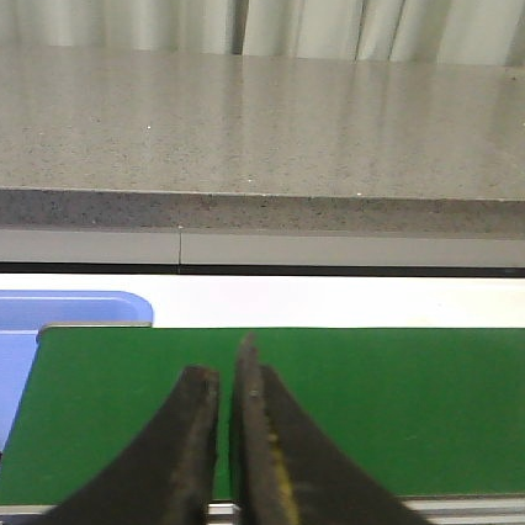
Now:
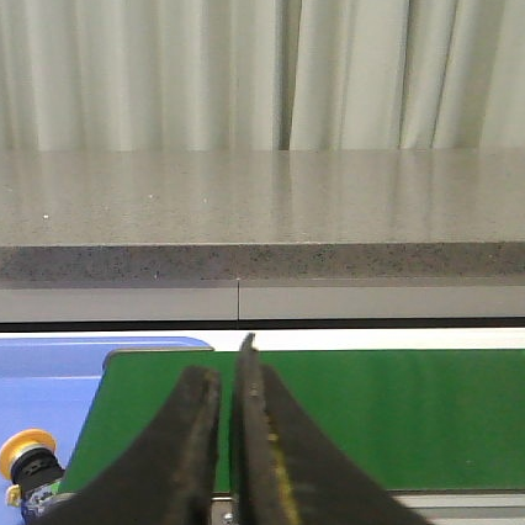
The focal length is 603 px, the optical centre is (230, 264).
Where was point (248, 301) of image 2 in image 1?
[190, 246]
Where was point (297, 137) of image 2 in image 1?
[252, 36]
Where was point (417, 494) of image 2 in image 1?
hidden
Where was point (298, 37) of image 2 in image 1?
out of view
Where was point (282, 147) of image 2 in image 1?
[235, 50]
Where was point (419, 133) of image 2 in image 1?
[378, 44]
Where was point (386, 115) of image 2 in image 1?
[345, 22]
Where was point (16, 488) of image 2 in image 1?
out of view
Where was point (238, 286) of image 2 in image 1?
[180, 232]
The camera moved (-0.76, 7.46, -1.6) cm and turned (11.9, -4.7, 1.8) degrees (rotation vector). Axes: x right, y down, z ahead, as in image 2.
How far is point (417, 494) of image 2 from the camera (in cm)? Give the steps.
In image 1: hidden, so can't triangulate
Estimated depth ≈ 30.1 cm
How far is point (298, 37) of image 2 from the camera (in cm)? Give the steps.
In image 1: out of view, so can't triangulate
Estimated depth ≈ 111.4 cm
